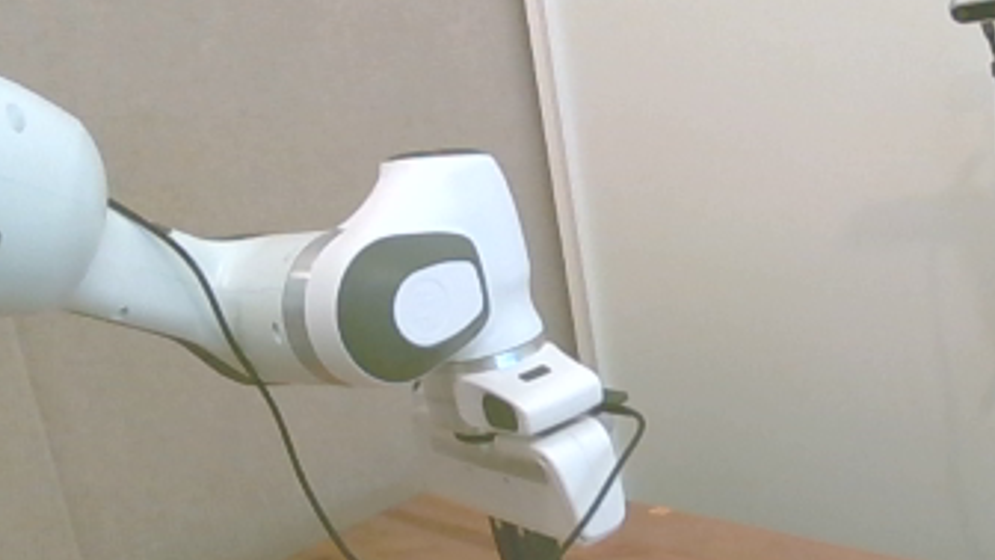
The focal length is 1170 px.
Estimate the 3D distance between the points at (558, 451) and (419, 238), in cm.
15.5
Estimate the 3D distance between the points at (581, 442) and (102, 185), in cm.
31.5
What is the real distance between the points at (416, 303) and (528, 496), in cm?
16.6
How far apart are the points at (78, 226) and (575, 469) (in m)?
0.321
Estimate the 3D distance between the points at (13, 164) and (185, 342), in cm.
24.1
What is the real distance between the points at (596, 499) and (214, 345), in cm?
25.2
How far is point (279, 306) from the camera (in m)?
0.679
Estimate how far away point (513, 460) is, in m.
0.772
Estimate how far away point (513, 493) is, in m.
0.780
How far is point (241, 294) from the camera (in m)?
0.701
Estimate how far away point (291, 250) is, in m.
0.695
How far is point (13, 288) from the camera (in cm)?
50.8
